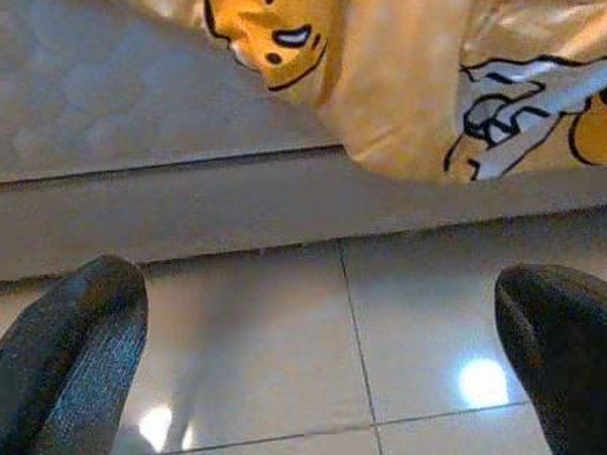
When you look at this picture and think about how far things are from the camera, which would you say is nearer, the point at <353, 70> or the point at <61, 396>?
The point at <61, 396>
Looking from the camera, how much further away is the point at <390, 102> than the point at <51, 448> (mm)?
~376 millimetres
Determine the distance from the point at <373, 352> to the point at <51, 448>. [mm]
~704 millimetres
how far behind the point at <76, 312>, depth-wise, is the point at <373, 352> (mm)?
~666 millimetres
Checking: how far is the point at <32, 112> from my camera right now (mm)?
~477 millimetres
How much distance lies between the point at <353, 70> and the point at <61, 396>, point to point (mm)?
~384 millimetres
